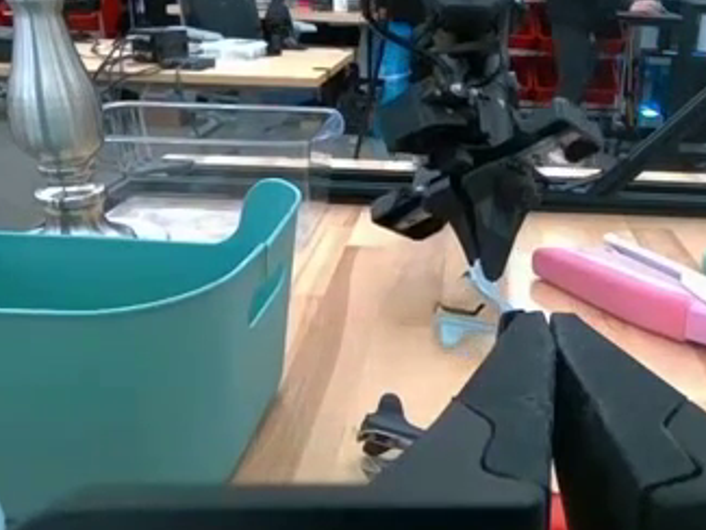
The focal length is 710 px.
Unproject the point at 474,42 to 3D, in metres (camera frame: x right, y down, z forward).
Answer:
(0.086, -0.158, 0.484)

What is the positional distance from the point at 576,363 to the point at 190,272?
0.407 meters

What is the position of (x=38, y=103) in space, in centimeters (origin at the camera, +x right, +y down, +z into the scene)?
(-20.8, -11.0, 51.5)

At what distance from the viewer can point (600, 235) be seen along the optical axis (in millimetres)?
679

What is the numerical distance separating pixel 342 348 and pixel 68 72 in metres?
0.267

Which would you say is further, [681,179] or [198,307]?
[681,179]

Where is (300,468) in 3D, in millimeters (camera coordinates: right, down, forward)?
(-25, 104, 379)

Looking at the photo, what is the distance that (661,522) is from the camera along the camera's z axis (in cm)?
5.5

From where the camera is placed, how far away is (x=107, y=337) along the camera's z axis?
0.936ft

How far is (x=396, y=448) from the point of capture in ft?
1.220

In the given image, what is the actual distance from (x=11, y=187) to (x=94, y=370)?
351.7 centimetres

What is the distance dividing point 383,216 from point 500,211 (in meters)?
0.104

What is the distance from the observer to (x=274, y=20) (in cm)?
266.4

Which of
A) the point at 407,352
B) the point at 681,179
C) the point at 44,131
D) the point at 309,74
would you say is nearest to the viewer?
the point at 407,352

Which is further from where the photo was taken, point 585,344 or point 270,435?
point 270,435

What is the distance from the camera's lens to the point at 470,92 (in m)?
0.478

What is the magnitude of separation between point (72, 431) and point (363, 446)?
0.442 ft

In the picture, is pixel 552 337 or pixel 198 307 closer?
pixel 552 337

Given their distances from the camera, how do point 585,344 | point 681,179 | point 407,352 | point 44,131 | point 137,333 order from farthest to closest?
point 681,179 > point 44,131 > point 407,352 > point 137,333 > point 585,344

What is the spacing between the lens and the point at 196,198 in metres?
0.731

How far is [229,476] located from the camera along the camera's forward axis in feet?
1.199

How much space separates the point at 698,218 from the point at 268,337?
0.538 meters

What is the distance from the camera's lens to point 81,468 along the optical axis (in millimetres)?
319
